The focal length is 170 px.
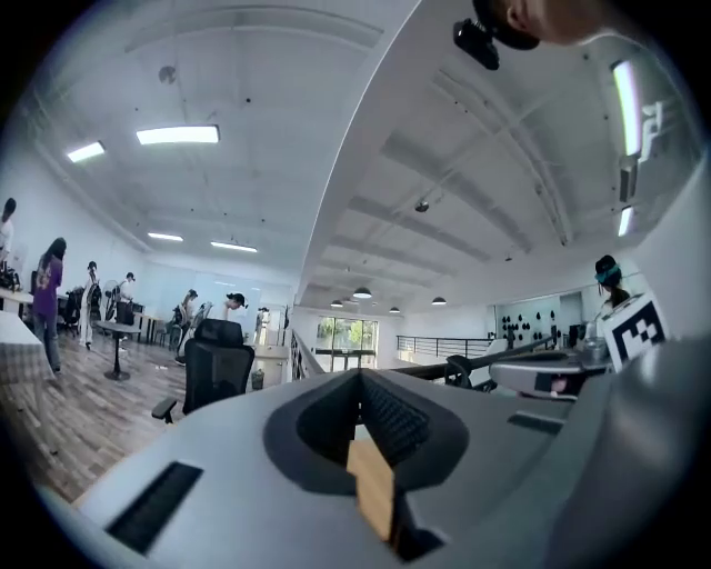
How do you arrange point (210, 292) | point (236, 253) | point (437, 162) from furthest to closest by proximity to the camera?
1. point (236, 253)
2. point (210, 292)
3. point (437, 162)

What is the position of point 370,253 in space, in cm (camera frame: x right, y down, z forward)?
(42.3, -93.3, 486.5)

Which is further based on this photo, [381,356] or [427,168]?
[381,356]

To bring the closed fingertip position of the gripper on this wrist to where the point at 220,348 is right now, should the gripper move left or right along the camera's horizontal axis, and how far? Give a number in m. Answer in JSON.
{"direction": "left", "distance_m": 0.970}

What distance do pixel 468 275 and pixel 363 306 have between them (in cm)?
479.0

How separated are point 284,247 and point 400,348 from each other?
6828 mm

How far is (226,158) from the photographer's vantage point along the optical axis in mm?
2010

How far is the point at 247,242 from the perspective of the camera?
479.8 cm

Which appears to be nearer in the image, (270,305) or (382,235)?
(382,235)

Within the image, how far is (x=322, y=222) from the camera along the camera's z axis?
1.501 m

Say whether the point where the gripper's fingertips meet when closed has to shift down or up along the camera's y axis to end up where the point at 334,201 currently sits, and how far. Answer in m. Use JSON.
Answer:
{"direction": "up", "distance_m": 0.711}

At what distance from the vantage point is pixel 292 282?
16.982 feet

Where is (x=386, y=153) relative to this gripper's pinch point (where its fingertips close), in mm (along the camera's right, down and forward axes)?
(401, -1859, 1811)

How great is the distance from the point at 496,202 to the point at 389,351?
7.403 metres

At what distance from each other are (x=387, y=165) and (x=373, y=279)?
15.522 ft

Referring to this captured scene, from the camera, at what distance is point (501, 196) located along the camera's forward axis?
2.318 meters

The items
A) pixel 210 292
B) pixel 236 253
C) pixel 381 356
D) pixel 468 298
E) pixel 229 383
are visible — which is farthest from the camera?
pixel 381 356

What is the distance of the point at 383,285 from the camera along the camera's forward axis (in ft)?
23.311

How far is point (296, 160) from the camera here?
7.501 feet

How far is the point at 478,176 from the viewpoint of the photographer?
82.35 inches

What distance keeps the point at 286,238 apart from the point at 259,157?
2.706 metres

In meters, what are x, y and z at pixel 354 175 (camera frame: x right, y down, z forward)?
(-0.008, -0.717, 0.966)

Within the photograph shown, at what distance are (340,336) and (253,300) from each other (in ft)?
15.113

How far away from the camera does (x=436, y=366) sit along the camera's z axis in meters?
0.875

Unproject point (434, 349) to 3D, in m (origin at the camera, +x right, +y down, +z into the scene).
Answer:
(3.312, 2.706, 6.387)

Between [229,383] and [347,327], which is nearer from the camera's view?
[229,383]

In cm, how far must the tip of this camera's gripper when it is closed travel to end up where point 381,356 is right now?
853.2
